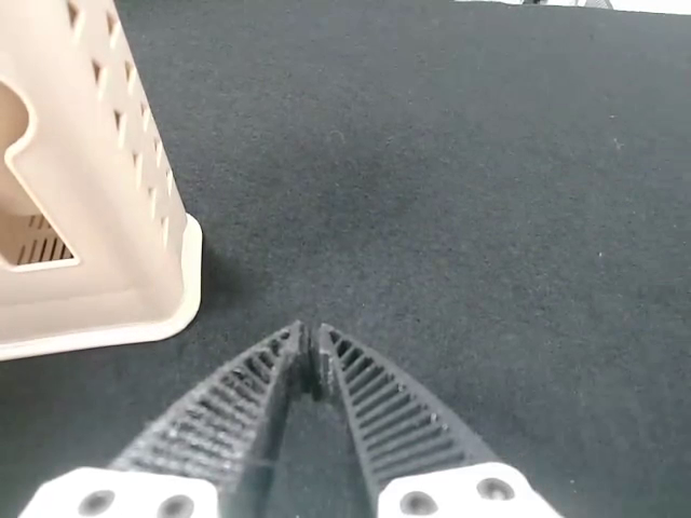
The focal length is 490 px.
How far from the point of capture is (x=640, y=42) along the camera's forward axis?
13.16 inches

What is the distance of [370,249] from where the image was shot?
233mm

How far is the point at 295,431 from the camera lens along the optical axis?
0.602ft

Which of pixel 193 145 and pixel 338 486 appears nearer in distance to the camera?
pixel 338 486

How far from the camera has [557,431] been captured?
18.2 centimetres

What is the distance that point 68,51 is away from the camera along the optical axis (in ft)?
0.358

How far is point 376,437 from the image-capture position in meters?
0.092

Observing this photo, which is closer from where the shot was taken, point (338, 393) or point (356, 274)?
point (338, 393)

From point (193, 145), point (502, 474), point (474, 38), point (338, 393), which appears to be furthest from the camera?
point (474, 38)

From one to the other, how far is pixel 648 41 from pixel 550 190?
0.172 meters

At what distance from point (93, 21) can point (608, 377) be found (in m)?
0.211

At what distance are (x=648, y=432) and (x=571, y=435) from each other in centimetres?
2.9

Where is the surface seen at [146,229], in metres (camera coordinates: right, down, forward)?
(-0.062, -0.008, 0.159)

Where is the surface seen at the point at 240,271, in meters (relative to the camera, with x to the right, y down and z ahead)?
(-0.046, 0.009, 0.227)

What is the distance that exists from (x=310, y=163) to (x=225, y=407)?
189 mm

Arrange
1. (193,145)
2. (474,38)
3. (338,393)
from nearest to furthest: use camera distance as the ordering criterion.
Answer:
(338,393), (193,145), (474,38)

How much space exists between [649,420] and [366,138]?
0.624 feet

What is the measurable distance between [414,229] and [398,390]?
0.469 ft

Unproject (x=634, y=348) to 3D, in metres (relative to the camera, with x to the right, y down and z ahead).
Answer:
(0.121, 0.039, 0.201)

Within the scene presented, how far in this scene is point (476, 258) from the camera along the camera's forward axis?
229 millimetres

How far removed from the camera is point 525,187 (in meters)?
0.257

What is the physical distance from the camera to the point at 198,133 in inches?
11.28

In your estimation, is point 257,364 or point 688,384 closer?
point 257,364
